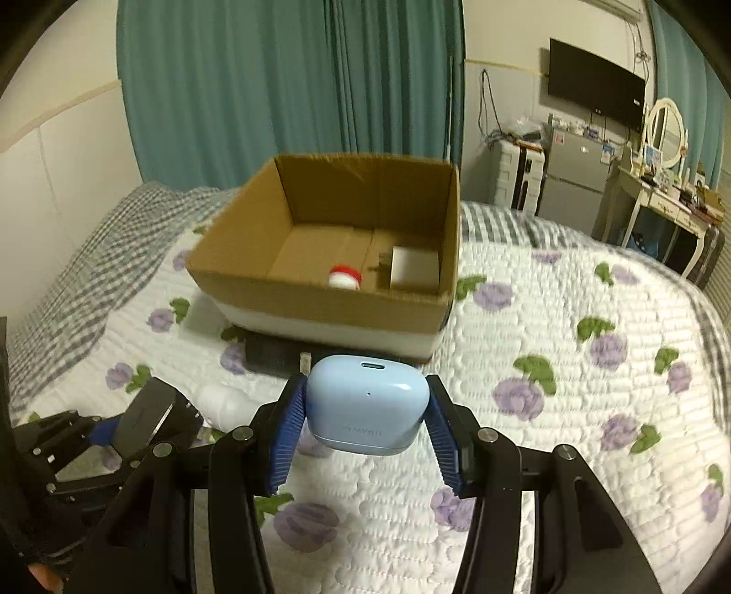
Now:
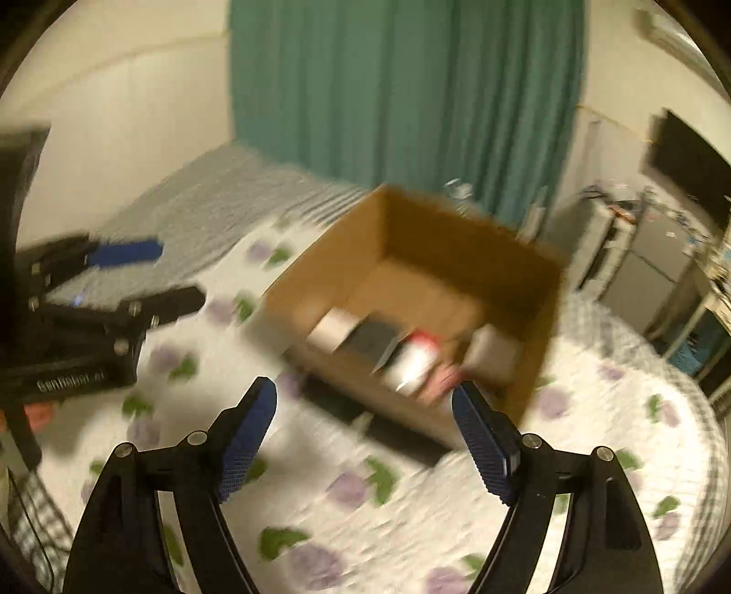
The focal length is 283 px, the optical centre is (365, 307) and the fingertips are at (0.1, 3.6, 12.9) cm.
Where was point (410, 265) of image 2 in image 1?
[320, 224]
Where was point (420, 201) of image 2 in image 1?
[307, 157]
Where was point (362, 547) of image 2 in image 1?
[350, 492]
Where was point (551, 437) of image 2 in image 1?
[503, 327]
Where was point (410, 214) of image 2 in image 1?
[304, 169]
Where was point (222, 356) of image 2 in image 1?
[169, 357]
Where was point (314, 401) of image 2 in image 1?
[259, 364]
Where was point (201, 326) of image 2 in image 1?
[145, 339]
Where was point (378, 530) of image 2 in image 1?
[359, 470]
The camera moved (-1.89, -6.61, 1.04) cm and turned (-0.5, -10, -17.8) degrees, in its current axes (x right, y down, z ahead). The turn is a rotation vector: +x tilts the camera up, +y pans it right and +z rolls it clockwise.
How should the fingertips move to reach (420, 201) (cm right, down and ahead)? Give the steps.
In image 1: (307, 157)
Lens distortion: too large to triangulate
Depth by eye ≈ 28.3 cm
Right of the camera ≈ 5.8 cm
Down from the camera ≈ -11.3 cm
From the fingertips = (right, down, depth) - fingertips = (5.8, -11.3, 28.3) - (0.1, 3.6, 12.9) = (5.7, -14.9, 15.4) cm
Between the fingers? no
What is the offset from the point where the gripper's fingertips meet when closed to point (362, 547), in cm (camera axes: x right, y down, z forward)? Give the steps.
In image 1: (350, 492)
Lens distortion: too large to triangulate
Depth by eye ≈ 17.0 cm
Right of the camera ≈ -0.2 cm
Down from the camera ≈ 19.8 cm
From the fingertips = (right, down, depth) - fingertips = (-0.2, 19.8, 17.0) - (0.1, 3.6, 12.9) = (-0.3, 16.2, 4.1) cm
Between the fingers? no
